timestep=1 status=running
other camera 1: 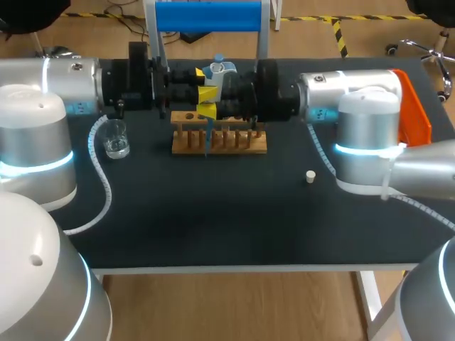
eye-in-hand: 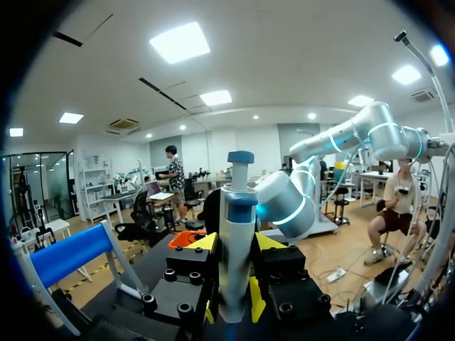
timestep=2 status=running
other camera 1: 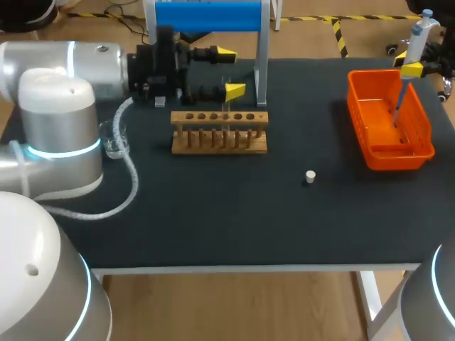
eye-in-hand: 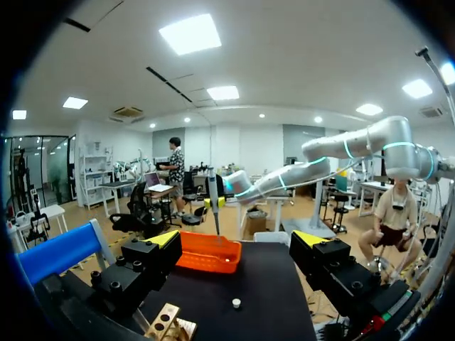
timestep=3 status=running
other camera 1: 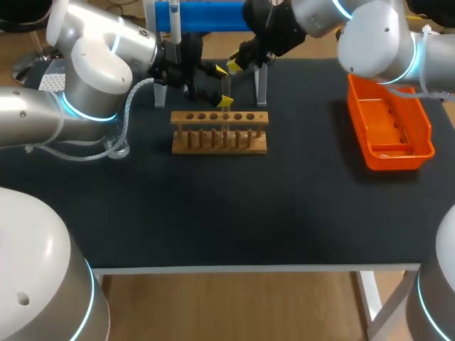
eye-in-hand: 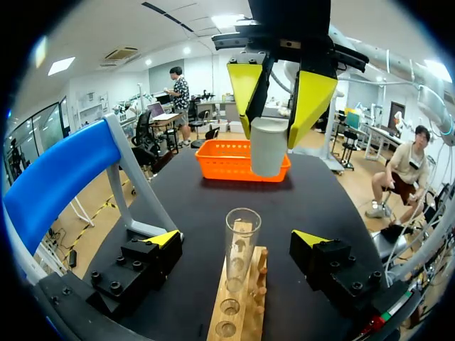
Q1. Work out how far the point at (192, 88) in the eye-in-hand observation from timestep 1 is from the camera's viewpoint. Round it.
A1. 2.4 metres.

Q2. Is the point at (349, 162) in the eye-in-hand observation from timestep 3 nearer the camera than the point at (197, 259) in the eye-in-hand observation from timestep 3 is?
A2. No.

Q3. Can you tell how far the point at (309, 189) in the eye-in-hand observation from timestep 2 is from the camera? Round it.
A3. 4.8 metres.

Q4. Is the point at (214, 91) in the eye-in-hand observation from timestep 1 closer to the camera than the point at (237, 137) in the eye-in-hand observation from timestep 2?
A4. Yes.

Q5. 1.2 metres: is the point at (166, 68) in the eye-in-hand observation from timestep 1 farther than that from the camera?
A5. Yes.

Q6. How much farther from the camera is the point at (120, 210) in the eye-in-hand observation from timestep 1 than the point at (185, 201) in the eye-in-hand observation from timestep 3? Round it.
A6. 3.5 metres.

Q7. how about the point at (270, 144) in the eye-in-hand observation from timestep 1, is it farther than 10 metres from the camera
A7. No.

